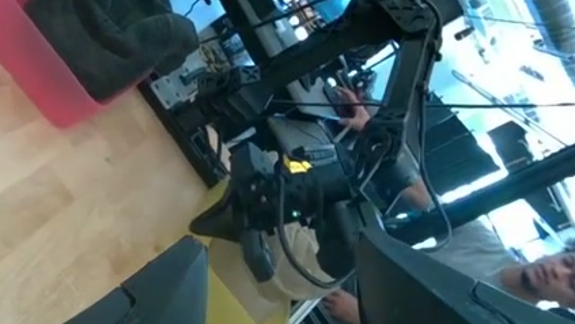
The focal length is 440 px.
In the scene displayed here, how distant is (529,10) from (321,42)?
14.903ft

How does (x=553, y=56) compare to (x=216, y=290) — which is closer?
(x=216, y=290)

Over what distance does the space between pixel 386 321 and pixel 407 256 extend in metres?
0.014

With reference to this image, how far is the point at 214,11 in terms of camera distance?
1.233m

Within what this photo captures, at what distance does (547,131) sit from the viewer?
4.932 m

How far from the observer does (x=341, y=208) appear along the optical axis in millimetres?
489

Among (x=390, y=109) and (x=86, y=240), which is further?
(x=390, y=109)

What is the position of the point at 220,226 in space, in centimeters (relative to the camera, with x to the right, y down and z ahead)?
(-8.2, 7.8, 52.8)

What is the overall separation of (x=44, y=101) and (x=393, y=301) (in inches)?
19.35

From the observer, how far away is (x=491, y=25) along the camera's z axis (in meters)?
5.044

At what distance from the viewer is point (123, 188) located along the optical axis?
546 mm

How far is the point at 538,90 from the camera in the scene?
15.796 ft

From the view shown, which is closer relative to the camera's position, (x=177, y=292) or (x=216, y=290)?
(x=177, y=292)

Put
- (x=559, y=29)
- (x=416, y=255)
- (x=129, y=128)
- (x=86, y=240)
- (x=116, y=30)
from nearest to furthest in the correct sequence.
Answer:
1. (x=416, y=255)
2. (x=86, y=240)
3. (x=116, y=30)
4. (x=129, y=128)
5. (x=559, y=29)

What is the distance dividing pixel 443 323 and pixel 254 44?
3.611 ft

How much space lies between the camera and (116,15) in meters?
0.528

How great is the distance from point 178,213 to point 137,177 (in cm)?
8.8

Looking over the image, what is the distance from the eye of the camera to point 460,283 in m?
0.078

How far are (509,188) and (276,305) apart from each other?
1.355 ft

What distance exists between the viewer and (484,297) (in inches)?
2.86

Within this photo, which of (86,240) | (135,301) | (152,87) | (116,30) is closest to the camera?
(135,301)

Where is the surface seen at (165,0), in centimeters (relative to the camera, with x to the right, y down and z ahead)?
(-17.1, -22.5, 60.0)

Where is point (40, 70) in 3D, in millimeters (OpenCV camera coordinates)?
(-268, -100, 449)
